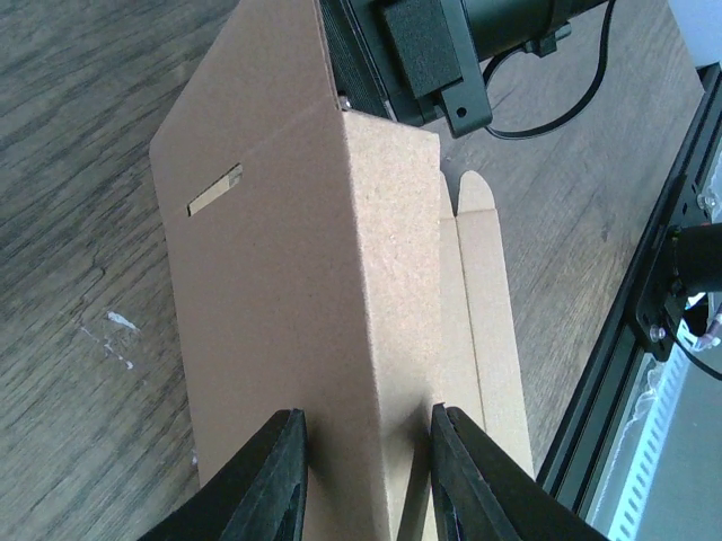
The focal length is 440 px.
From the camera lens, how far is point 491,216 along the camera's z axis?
0.292 meters

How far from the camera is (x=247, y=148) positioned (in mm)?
109

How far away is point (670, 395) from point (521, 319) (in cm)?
22.0

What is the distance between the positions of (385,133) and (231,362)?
87 mm

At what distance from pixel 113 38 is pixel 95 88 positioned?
0.023m

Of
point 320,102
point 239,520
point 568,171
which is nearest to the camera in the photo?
point 239,520

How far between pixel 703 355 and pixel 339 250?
1.703ft

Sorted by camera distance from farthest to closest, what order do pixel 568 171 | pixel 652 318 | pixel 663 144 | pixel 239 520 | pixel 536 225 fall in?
pixel 663 144
pixel 652 318
pixel 568 171
pixel 536 225
pixel 239 520

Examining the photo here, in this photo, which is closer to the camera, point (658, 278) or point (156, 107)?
point (156, 107)

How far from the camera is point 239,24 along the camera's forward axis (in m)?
0.104

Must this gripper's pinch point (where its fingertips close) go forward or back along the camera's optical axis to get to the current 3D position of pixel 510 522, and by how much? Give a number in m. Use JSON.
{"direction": "back", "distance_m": 0.042}

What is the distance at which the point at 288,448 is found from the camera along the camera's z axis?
8.1 centimetres

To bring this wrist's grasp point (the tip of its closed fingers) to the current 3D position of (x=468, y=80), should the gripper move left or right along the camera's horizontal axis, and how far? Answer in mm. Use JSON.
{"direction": "right", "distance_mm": 29}

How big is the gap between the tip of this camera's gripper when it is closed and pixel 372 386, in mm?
19

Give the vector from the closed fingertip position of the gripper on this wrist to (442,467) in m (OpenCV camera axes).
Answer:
(0.014, 0.002, -0.011)

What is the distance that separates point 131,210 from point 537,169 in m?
0.274

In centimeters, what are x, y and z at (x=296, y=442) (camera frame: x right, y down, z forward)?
(-1.4, 3.3, 8.7)

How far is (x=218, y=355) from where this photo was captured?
0.472 ft

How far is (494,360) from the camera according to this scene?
0.282 metres

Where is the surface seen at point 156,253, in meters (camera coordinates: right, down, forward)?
(-0.086, -0.009, 0.180)

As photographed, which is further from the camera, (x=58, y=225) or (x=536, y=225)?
(x=536, y=225)

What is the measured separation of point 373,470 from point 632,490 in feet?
1.236

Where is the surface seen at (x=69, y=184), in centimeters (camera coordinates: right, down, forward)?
(-11.2, -3.4, 16.6)

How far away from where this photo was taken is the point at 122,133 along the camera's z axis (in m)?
0.177

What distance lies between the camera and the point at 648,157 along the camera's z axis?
0.431m

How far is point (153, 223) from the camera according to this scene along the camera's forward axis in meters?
0.181

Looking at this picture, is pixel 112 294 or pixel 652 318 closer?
pixel 112 294
